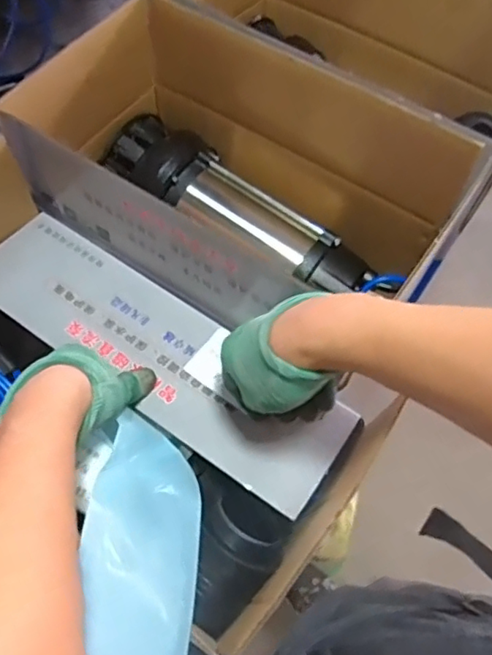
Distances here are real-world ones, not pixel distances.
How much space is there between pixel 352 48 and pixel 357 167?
0.263 metres

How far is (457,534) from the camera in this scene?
51.0cm

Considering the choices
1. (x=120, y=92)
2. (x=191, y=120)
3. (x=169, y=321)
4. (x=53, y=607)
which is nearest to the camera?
(x=53, y=607)

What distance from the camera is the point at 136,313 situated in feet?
1.815

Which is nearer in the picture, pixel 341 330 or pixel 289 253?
pixel 341 330

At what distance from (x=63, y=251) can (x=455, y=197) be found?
15.84 inches

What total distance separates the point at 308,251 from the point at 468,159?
0.620 feet

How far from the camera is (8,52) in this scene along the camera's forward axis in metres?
0.921

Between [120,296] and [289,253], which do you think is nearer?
[120,296]

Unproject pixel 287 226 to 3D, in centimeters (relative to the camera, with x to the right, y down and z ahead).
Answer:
(4.8, -11.7, 66.9)

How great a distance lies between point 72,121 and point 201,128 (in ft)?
0.605

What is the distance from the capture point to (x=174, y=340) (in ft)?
1.782

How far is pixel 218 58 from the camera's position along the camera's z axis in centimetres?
61.7

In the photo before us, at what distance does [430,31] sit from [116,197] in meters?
0.468

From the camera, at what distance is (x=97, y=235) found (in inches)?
23.12

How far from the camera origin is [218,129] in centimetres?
70.1

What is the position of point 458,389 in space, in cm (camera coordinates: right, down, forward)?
(11.7, 3.4, 32.1)

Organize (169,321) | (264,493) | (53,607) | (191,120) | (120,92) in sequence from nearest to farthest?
1. (53,607)
2. (264,493)
3. (169,321)
4. (120,92)
5. (191,120)

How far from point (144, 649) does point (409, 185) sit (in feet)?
1.625

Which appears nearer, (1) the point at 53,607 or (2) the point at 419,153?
(1) the point at 53,607

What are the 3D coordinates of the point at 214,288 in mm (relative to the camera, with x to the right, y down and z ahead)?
(-29, -36, 532)

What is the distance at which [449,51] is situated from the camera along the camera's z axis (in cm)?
71.4

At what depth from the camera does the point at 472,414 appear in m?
0.324
